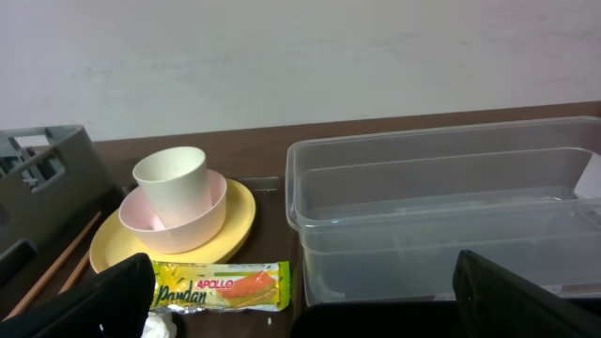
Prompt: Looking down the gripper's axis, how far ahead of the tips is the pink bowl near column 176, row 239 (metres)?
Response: 0.182 m

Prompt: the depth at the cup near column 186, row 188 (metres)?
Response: 0.303 m

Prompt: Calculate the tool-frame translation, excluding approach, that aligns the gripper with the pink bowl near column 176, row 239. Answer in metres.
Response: Left 0.127 m, then down 0.127 m

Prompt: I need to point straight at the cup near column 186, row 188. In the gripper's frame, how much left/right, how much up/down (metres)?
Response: Left 0.112 m, then down 0.073 m

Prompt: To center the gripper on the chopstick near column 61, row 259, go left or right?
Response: Left

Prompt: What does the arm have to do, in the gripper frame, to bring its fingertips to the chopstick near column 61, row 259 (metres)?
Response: Left 0.266 m, then down 0.163 m, then forward 0.191 m

